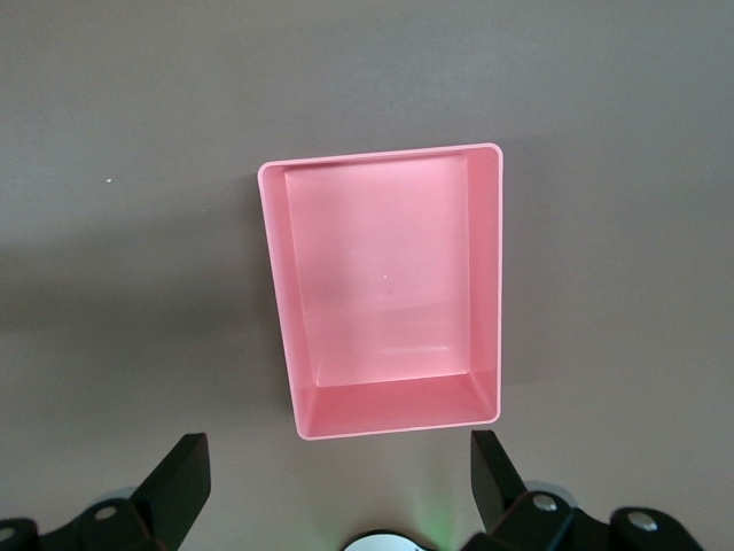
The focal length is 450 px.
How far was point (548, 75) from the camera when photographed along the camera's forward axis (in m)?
0.502

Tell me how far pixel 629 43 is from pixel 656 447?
567 millimetres

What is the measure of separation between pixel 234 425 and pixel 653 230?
24.40 inches

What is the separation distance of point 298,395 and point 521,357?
0.307 m

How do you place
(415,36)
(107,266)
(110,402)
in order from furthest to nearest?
(110,402), (107,266), (415,36)

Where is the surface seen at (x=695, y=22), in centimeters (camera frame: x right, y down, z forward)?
(36.2, -28.3, 49.0)

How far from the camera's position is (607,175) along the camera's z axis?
21.20 inches

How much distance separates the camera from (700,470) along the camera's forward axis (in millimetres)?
682

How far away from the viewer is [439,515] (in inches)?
27.21

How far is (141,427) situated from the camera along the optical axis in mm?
624

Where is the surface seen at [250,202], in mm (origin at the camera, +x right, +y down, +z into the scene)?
(-143, -90, 534)

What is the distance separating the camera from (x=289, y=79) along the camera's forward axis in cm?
49.5

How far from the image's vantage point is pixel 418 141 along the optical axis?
1.705 ft

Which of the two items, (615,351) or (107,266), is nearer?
(107,266)

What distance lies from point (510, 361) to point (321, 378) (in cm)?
26.2

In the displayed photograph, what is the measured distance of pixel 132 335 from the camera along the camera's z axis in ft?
1.909

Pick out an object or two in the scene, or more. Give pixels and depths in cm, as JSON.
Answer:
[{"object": "pink bin", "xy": [384, 287], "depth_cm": 57.4}]

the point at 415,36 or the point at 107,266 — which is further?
the point at 107,266
